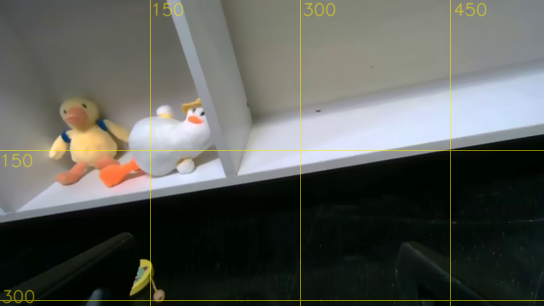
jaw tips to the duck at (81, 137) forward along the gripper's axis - 302 millimetres.
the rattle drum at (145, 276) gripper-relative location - Left by 147 millimetres, down by 200 millimetres and forward by 138 millimetres.
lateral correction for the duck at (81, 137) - Left by 292 millimetres.
